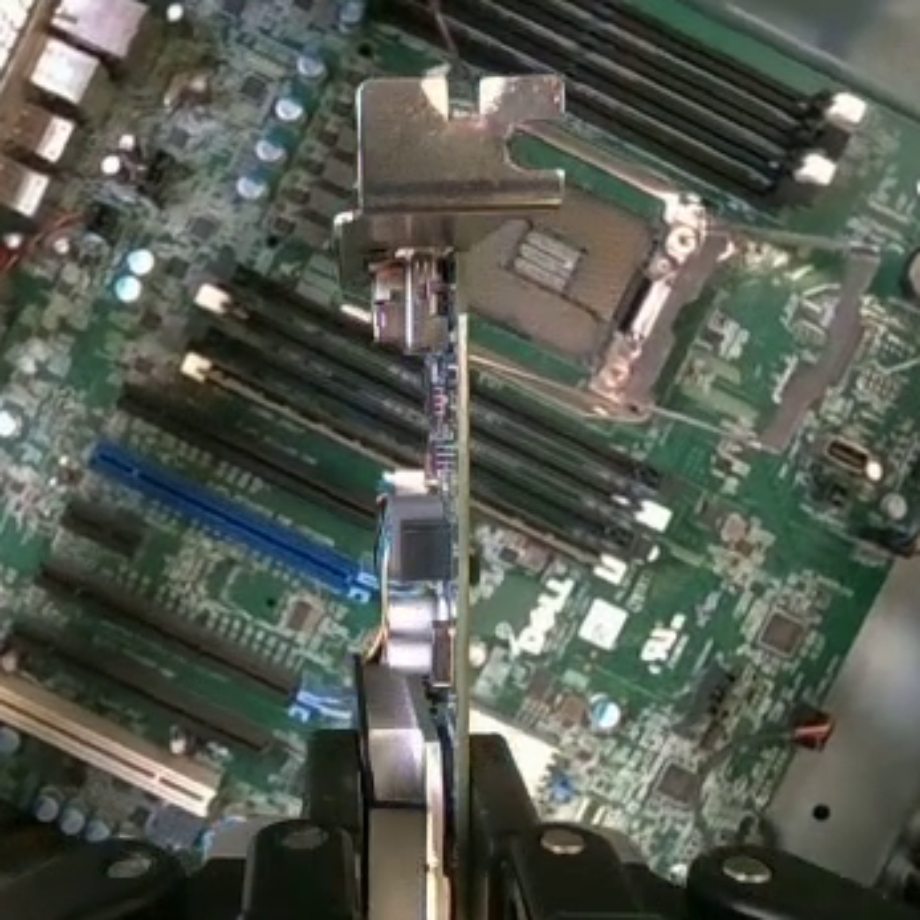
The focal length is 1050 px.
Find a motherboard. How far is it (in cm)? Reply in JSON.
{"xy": [735, 351], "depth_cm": 32.5}
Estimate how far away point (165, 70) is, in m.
0.32
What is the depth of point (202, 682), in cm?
33.1
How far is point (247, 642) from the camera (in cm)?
33.2
